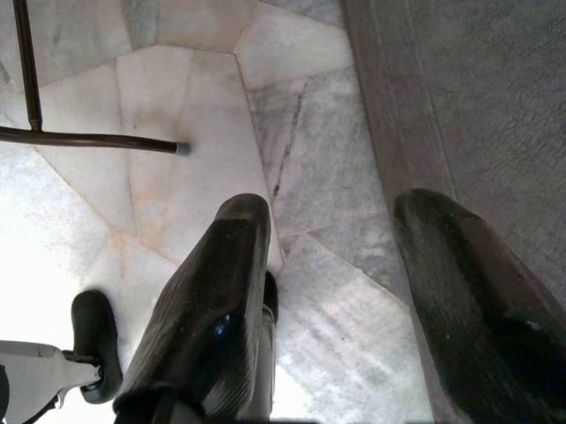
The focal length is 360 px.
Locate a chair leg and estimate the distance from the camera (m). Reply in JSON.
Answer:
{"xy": [98, 140], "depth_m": 0.579}

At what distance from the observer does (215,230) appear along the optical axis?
78 mm

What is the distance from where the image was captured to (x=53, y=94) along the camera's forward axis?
2.287 ft

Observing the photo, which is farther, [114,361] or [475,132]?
[114,361]

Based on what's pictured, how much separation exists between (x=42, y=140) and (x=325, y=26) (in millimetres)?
548

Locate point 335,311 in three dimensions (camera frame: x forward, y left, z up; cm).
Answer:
(66.1, -8.5, -18.6)

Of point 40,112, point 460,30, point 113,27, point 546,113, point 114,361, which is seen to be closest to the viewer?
point 546,113

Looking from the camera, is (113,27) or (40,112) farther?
(113,27)

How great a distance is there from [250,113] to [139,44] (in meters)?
0.265

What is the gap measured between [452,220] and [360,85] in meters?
0.684

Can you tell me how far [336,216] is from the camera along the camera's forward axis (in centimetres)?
67.8

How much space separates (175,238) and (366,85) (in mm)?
455

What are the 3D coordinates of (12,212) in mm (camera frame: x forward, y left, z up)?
(676, 525, -4)

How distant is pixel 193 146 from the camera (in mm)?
688

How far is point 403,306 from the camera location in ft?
2.174

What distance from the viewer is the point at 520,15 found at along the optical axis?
0.853ft

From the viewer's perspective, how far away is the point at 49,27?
0.710m

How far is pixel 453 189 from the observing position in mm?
357
